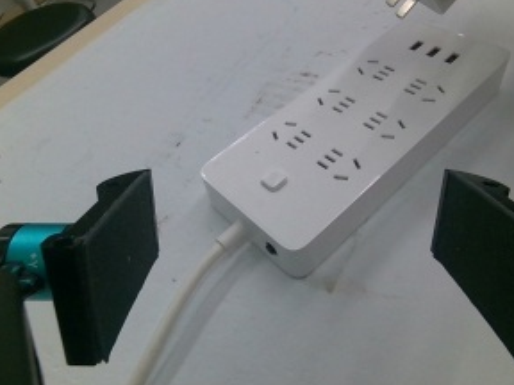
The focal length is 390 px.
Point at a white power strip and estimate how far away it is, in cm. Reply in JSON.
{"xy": [359, 136], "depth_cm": 23.5}
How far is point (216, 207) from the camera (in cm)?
24.8
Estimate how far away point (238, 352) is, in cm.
19.4
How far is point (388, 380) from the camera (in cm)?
17.6
